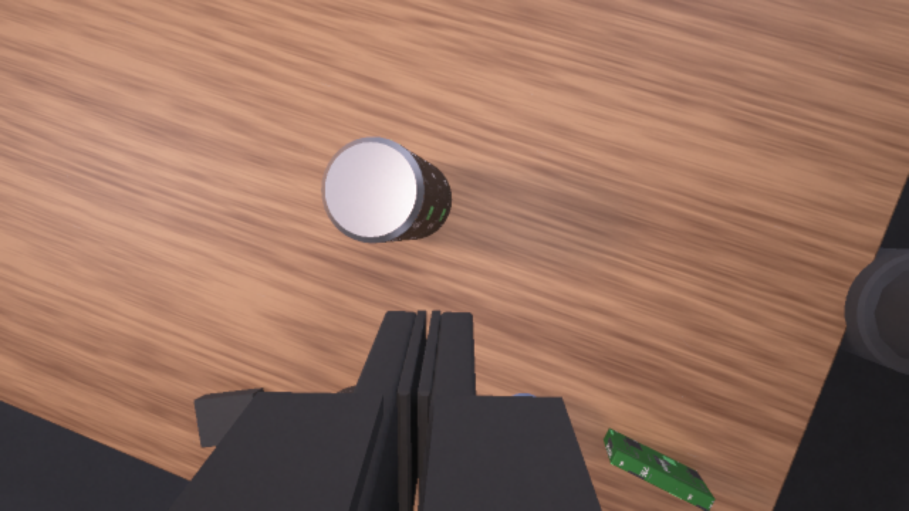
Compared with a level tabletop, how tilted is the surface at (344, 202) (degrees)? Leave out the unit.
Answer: 0
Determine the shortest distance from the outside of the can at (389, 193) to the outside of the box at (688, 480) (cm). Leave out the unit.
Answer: 21.0
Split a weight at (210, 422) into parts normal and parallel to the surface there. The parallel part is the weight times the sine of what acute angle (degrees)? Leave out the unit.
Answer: 0
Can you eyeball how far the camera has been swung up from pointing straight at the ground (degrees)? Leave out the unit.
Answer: 9
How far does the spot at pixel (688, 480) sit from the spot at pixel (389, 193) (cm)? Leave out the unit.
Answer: 29.8
